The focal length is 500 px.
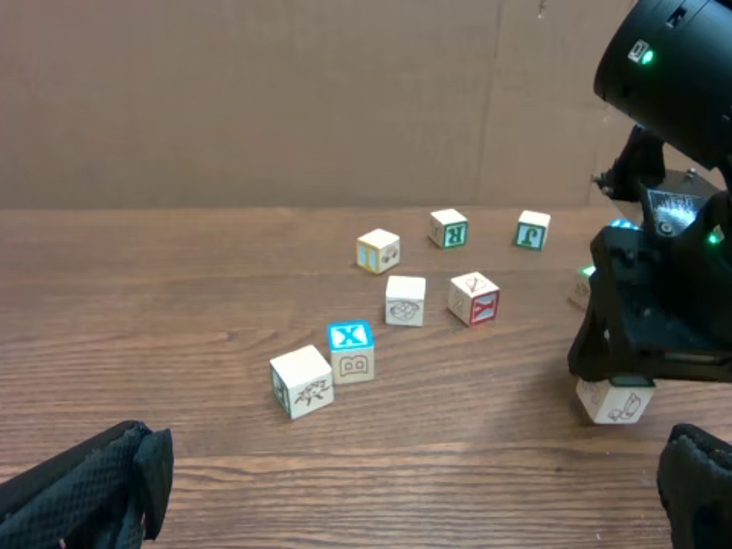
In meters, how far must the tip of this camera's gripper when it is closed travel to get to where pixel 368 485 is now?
0.201

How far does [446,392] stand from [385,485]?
0.085m

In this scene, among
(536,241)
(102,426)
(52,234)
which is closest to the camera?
(102,426)

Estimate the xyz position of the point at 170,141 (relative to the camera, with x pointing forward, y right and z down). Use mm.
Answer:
(595, -228, -157)

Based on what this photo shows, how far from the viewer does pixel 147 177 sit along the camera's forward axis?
0.617 meters

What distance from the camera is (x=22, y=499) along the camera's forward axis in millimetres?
69

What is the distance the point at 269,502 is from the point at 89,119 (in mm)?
508

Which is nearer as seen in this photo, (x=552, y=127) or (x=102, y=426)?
(x=102, y=426)

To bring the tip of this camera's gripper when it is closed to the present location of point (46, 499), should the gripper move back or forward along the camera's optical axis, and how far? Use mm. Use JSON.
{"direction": "back", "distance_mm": 23}

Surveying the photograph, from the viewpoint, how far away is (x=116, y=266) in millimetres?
495

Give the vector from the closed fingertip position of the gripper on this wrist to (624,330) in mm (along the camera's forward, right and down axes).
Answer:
(119, 110, -9)

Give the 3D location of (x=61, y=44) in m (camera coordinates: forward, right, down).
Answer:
(0.545, -0.322, -0.244)

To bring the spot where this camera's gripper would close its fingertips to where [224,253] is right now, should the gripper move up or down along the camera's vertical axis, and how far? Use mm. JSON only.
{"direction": "up", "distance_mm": 55}

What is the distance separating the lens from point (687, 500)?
77 mm

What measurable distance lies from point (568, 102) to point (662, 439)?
402mm

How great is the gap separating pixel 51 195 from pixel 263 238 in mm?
295

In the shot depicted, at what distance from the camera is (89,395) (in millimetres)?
342

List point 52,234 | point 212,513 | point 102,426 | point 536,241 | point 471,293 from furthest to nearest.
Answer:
point 52,234, point 536,241, point 471,293, point 102,426, point 212,513

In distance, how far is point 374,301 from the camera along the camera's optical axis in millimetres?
440

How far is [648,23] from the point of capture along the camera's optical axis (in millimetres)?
171

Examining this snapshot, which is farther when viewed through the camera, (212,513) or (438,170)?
(438,170)

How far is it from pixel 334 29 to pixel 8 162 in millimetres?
419

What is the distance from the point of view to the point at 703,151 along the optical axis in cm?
17.7

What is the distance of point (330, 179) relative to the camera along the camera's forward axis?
0.614 metres

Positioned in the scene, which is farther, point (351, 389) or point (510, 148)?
point (510, 148)

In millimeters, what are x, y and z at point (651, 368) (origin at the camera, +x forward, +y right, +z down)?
(228, 137, 45)

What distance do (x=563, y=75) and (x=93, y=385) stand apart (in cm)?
54.3
